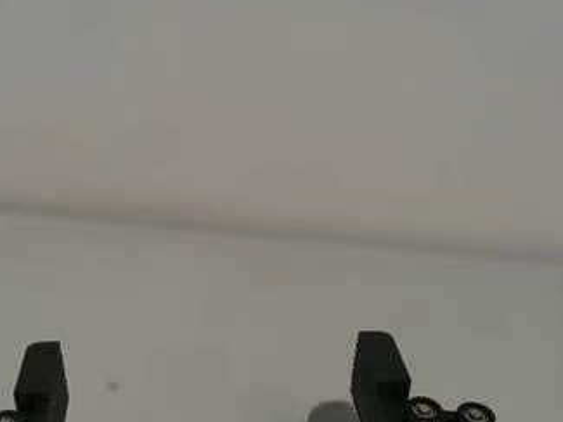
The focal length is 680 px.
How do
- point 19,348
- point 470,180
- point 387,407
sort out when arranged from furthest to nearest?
point 470,180 > point 19,348 > point 387,407

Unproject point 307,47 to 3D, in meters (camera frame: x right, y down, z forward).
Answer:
(0.013, -0.090, 0.390)

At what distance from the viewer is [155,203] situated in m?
0.455

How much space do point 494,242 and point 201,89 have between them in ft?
0.659

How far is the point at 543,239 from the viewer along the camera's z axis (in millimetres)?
430

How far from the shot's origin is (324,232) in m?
0.447

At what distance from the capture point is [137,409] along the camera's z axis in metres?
0.314

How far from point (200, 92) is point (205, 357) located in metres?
0.160

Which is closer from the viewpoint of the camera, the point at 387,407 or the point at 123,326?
the point at 387,407

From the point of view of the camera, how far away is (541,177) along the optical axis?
40.8 centimetres

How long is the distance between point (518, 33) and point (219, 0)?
6.12 inches

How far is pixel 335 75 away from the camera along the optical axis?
15.57 inches

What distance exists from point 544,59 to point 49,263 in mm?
297

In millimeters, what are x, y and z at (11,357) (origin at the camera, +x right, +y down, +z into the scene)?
(-141, 76, 336)

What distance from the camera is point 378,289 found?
40.7cm

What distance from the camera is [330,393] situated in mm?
335

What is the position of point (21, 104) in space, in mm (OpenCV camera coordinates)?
(-169, -70, 430)

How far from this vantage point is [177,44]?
0.398m

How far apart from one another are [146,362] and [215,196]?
139 mm

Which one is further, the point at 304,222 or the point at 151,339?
the point at 304,222

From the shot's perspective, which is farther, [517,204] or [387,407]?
[517,204]

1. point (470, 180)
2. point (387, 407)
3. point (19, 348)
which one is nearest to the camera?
point (387, 407)

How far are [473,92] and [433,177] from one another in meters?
0.054
